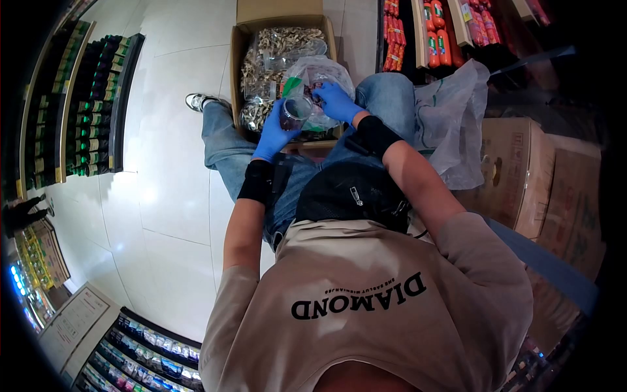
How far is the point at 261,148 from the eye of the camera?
499 millimetres

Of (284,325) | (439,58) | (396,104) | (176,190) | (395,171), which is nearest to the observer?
(284,325)

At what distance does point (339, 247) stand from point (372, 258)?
0.219ft

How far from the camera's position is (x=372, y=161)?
45.8 centimetres

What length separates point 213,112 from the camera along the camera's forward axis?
0.72m

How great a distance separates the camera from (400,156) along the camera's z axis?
37.2 cm

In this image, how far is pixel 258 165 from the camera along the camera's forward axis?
1.542 feet

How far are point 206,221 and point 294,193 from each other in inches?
32.79

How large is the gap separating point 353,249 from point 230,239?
246 mm

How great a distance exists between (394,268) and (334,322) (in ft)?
0.36

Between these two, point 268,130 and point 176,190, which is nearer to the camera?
point 268,130

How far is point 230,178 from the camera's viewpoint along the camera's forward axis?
545mm

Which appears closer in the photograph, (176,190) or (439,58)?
(439,58)

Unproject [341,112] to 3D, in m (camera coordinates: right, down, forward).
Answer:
(0.087, -0.211, 0.468)

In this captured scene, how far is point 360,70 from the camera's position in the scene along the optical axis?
0.91 meters

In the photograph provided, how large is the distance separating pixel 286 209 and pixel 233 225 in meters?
0.13

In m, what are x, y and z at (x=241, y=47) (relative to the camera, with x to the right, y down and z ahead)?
(-0.266, -0.597, 0.610)

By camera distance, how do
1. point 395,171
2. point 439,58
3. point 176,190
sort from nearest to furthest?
1. point 395,171
2. point 439,58
3. point 176,190

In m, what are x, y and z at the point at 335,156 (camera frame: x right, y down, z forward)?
(0.071, -0.100, 0.499)

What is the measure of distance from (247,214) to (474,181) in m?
0.55

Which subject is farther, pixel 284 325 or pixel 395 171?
pixel 395 171

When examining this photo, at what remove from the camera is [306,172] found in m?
0.50

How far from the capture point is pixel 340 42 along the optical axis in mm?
860
